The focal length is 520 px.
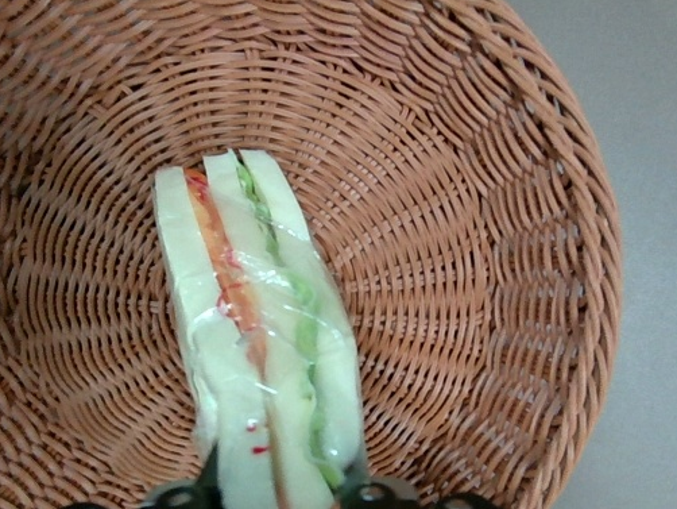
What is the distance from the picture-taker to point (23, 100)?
0.707ft

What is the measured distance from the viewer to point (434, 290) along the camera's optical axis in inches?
9.09

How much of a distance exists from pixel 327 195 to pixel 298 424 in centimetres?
11.8

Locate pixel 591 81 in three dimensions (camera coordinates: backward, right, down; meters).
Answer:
(-0.232, 0.112, -0.077)

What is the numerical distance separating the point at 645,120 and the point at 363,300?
0.493ft

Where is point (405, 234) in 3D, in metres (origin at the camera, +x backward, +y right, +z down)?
(-0.230, 0.029, -0.009)

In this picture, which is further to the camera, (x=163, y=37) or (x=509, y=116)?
(x=163, y=37)

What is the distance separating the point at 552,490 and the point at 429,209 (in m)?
0.12

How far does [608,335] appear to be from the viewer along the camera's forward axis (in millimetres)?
189

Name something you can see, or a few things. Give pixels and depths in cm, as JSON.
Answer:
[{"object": "sandwich", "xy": [260, 367], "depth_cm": 14.1}]

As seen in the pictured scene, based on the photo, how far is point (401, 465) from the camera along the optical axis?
241 mm

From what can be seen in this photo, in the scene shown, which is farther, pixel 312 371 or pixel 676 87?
pixel 676 87

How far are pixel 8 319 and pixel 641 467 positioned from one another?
0.31 metres

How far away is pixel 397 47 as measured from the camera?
20.8cm

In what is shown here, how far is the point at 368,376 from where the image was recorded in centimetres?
23.5

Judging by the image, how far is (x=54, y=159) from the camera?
0.23m

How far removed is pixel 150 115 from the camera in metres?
0.23
